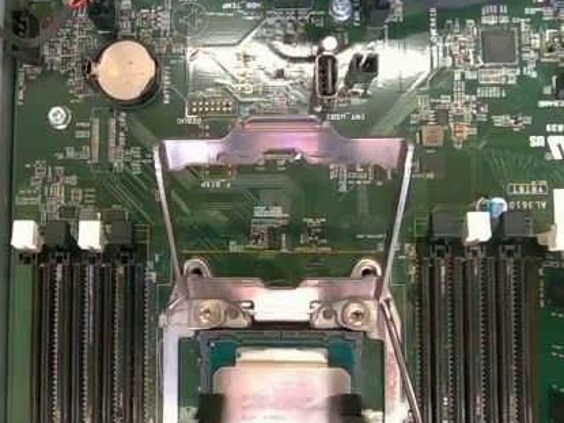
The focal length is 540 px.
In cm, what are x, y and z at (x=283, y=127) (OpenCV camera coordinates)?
(0.0, -2.7, 17.5)

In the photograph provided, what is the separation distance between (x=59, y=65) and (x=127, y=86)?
2.8 centimetres

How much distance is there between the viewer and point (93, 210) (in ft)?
0.573

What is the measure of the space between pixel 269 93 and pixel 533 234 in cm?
9.6

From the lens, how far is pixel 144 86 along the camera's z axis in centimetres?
17.2

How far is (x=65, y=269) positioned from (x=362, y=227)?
0.096 metres

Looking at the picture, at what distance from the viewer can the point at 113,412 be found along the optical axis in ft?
0.559

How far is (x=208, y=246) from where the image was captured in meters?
0.175

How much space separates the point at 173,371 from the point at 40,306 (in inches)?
1.91

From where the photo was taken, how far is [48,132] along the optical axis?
0.177 meters

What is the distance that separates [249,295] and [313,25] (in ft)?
0.300

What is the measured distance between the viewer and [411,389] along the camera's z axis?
0.564 feet

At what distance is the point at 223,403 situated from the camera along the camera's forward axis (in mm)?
154

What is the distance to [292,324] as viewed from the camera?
0.171m

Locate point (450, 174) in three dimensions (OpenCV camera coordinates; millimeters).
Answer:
(54, -12, 177)

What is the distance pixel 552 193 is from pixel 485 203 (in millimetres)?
23

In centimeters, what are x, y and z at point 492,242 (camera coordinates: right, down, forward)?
(6.5, 1.0, 17.0)

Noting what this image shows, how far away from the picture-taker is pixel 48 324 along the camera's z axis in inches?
6.72
